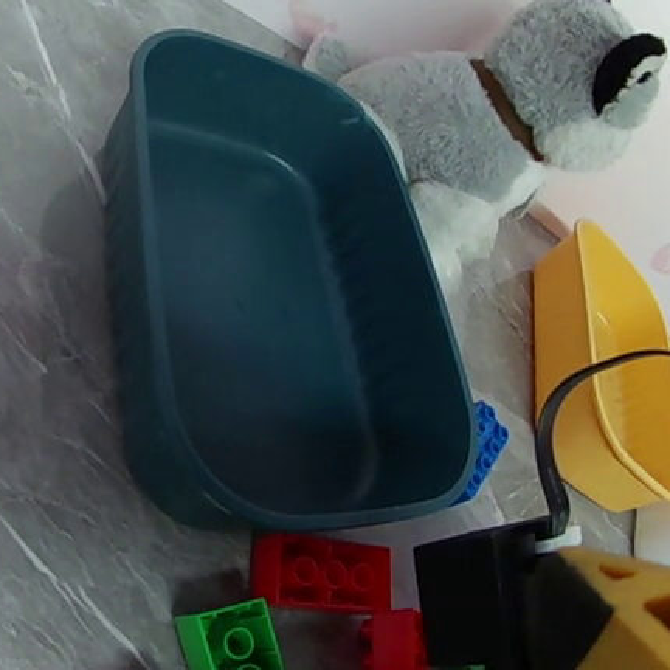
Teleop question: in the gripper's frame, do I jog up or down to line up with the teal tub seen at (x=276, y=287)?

Down

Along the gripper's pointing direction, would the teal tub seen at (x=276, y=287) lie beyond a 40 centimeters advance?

No

